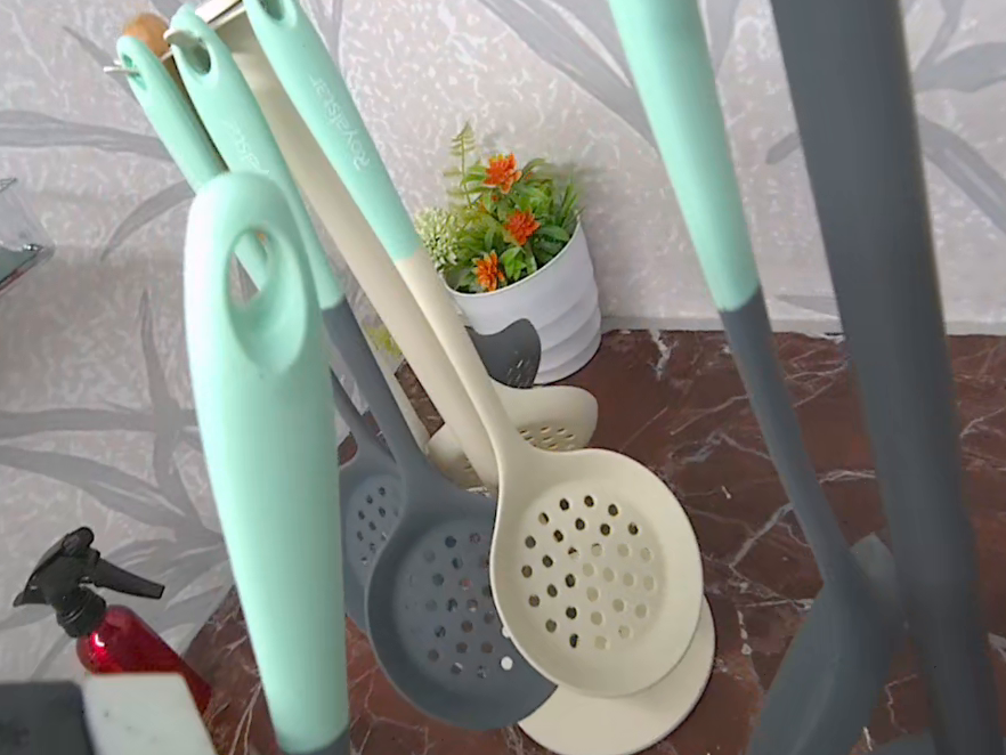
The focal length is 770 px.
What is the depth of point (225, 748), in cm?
57.2
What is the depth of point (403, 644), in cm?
38.3
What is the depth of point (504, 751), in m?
0.47
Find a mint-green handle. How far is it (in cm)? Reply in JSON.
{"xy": [257, 344], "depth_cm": 10.7}
